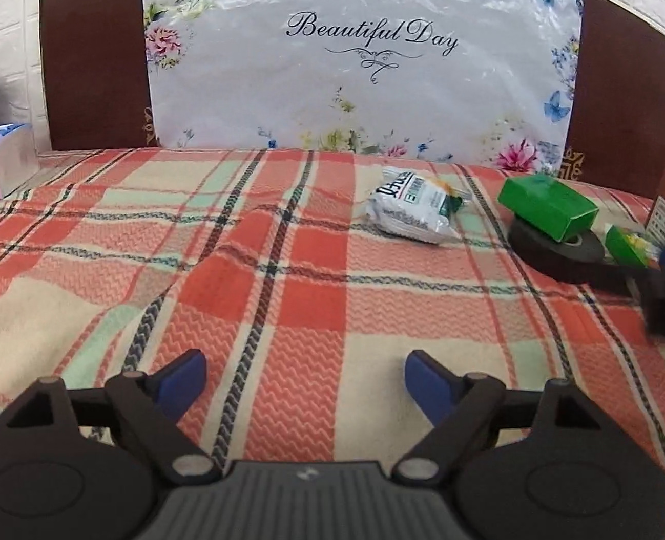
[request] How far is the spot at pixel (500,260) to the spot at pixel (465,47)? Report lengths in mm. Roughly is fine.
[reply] 240
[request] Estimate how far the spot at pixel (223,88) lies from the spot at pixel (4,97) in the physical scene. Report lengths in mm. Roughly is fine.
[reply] 344
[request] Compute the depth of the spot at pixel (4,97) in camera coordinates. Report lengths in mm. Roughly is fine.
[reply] 341
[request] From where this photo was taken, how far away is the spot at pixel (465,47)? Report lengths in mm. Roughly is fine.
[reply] 321
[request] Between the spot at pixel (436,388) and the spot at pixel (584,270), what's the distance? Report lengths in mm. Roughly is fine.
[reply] 169
